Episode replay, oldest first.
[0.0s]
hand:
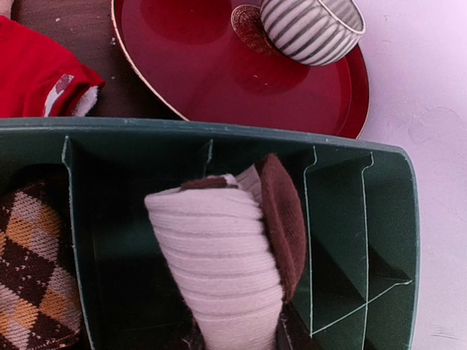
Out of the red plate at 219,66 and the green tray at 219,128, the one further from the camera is the red plate.
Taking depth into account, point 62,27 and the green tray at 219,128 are 17 cm apart.
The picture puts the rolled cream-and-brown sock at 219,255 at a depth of 7 cm.
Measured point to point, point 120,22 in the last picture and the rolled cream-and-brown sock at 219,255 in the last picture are 19 cm apart.
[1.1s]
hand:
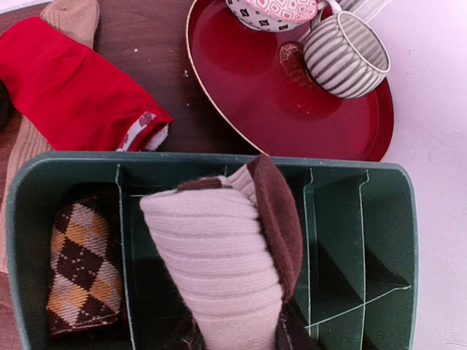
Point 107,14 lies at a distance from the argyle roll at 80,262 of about 25 cm.
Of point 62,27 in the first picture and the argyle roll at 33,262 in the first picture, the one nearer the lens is the argyle roll at 33,262 in the first picture.
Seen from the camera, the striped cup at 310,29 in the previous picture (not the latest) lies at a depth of 18 cm.
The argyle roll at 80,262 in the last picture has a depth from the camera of 12 cm.
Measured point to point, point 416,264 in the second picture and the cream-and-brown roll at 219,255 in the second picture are 22 cm apart.
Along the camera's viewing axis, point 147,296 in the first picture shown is 15 cm out.
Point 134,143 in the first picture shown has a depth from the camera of 10 cm.
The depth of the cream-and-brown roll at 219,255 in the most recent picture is 7 cm.
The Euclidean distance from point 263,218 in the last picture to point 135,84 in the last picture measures 17 cm.
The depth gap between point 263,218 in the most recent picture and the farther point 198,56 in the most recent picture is 16 cm.
